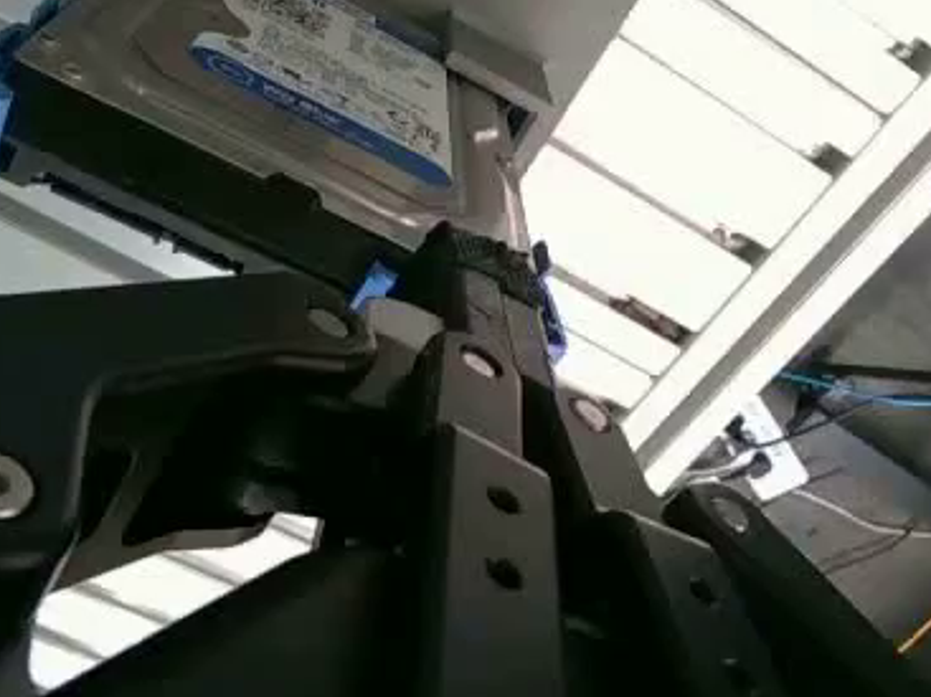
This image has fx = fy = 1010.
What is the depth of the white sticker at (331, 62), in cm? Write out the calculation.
Physical size ≈ 5.6 cm
Edges: (230, 11), (450, 123)
Size in pixels = √((450 − 230)² + (123 − 11)²) = 247 px
Distance = focal length × physical size ÷ size in pixels = 1010 × 5.6 ÷ 247 = 22.9 cm
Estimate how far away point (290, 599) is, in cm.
8.0
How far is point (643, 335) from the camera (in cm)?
37.1
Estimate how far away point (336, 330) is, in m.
0.113
